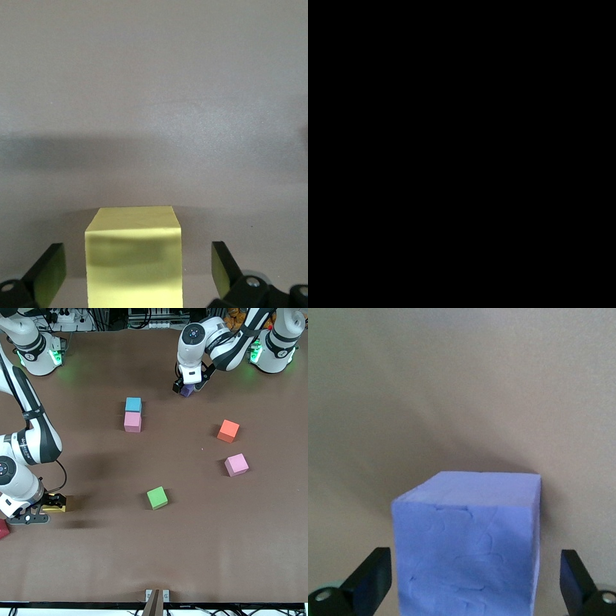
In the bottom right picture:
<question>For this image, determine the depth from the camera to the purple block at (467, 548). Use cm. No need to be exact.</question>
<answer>12</answer>
